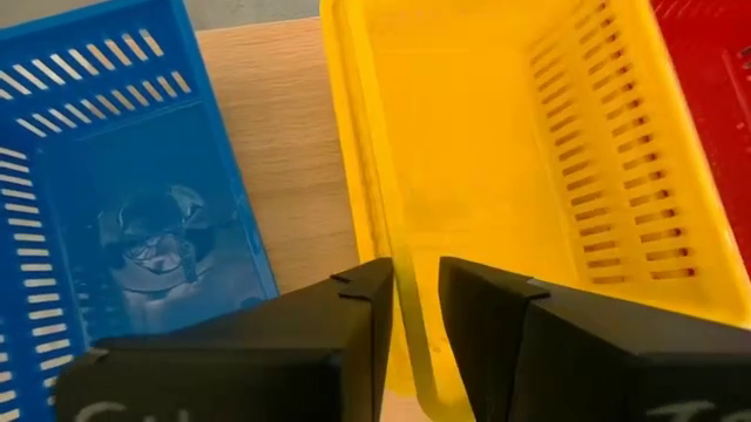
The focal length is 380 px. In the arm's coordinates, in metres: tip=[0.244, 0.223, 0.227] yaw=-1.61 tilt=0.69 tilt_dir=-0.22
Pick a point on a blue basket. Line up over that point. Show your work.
Blue basket: pixel (89, 197)
Going straight down, the gripper lands at: (413, 280)
Error right in the picture ≈ -0.144 m
Error up in the picture ≈ 0.052 m
Picture right, in the arm's axes = (cos(yaw), sin(yaw)) = (cos(-1.61), sin(-1.61)) = (-0.039, -0.999)
Picture up, in the arm's axes = (-sin(yaw), cos(yaw)) = (0.999, -0.039)
Move = error right × picture right + error up × picture up = -0.144 × (-0.039, -0.999) + 0.052 × (0.999, -0.039) = (0.058, 0.142) m
Target = tip + move = (0.244, 0.223) + (0.058, 0.142) = (0.302, 0.365) m
Distance to move = √(0.058² + 0.142²) = 0.153 m
Lined up already (within 0.02 m)? 0.153 ≥ 0.02, so no
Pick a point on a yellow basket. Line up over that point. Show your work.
Yellow basket: pixel (525, 162)
Going straight down, the gripper lands at: (413, 280)
Error right in the picture ≈ 0.078 m
Error up in the picture ≈ 0.074 m
Picture right, in the arm's axes = (cos(yaw), sin(yaw)) = (cos(-1.61), sin(-1.61)) = (-0.039, -0.999)
Picture up, in the arm's axes = (-sin(yaw), cos(yaw)) = (0.999, -0.039)
Move = error right × picture right + error up × picture up = 0.078 × (-0.039, -0.999) + 0.074 × (0.999, -0.039) = (0.071, -0.081) m
Target = tip + move = (0.244, 0.223) + (0.071, -0.081) = (0.315, 0.142) m
Distance to move = √(0.071² + (-0.081)²) = 0.108 m
Lined up already (within 0.02 m)? 0.108 ≥ 0.02, so no
